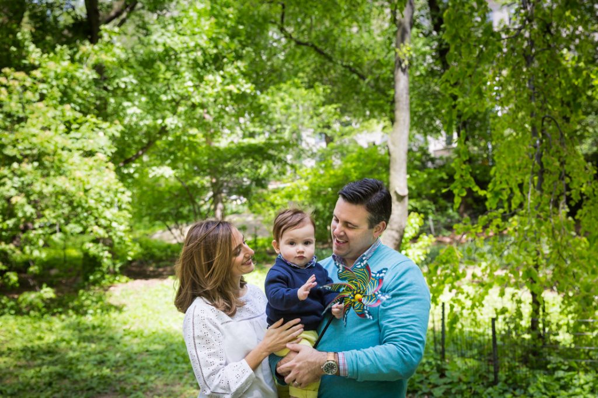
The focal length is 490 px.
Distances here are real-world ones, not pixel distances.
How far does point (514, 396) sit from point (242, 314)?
3759mm

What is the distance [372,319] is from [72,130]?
8.42m

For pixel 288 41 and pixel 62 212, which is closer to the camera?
pixel 62 212

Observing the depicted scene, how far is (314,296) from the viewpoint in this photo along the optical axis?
2.12 meters

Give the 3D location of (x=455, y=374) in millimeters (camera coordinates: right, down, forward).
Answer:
(1707, 1924, 5383)

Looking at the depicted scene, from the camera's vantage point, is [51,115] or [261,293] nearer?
[261,293]

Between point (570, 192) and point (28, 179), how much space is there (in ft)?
25.1

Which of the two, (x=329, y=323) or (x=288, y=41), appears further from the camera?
(x=288, y=41)

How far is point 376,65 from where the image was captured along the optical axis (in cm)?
1399

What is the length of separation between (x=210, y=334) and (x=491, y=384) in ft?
13.4

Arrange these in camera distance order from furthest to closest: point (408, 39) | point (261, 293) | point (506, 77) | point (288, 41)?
point (288, 41) > point (408, 39) > point (506, 77) > point (261, 293)

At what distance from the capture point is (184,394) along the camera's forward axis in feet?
18.6

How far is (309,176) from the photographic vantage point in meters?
12.9

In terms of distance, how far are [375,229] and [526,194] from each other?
307cm

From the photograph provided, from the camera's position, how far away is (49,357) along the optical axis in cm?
715

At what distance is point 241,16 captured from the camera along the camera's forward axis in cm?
1202

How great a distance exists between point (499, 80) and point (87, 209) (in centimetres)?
685

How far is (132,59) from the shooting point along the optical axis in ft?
38.9

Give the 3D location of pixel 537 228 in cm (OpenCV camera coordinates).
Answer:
(206, 25, 426)

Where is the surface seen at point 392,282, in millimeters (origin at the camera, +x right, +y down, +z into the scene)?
(359, 319, 1889)

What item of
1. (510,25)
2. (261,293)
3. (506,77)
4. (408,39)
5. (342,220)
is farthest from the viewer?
(408,39)

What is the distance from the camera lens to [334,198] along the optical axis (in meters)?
12.0

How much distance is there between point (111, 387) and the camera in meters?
5.98
